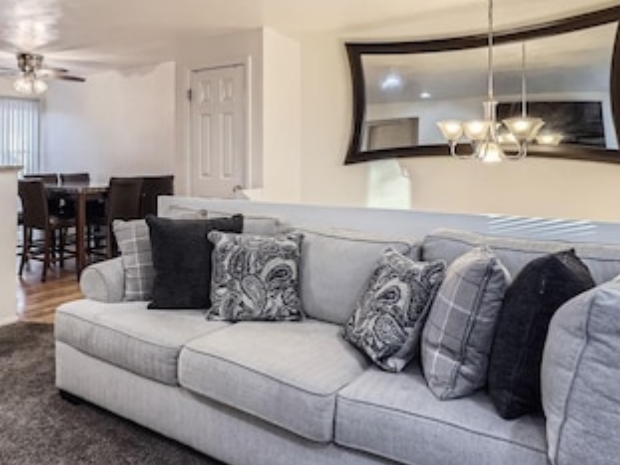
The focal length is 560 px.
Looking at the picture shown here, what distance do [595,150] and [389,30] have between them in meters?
1.66

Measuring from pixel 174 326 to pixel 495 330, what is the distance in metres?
1.22

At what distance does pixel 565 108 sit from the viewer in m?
4.05

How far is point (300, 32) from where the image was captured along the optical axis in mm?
4646

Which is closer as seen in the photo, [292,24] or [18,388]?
[18,388]

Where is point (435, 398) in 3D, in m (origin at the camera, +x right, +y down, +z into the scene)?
(0.35, 0.48, 1.86)

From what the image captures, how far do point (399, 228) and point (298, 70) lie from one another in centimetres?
254

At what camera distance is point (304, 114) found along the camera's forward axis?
16.4 feet

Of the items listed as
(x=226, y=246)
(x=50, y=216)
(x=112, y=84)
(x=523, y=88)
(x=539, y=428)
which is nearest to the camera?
(x=539, y=428)

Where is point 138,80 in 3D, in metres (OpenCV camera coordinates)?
(-2.13, -1.88, 6.48)

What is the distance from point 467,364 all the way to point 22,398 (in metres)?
2.03

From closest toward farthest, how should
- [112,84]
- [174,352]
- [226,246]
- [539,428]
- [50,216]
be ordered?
[539,428] < [174,352] < [226,246] < [50,216] < [112,84]

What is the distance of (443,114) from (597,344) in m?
3.27

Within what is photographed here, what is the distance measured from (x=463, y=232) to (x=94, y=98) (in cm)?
574

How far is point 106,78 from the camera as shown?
666cm

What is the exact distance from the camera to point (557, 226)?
2.67 m

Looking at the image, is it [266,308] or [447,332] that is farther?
[266,308]

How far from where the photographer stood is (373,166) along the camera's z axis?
483 cm

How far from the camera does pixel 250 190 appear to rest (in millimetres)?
4416

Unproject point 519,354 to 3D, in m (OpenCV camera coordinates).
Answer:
(0.55, 0.32, 1.76)

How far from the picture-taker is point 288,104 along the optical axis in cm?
483

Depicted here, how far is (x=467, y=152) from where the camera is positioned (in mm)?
4404

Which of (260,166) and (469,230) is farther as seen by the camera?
(260,166)
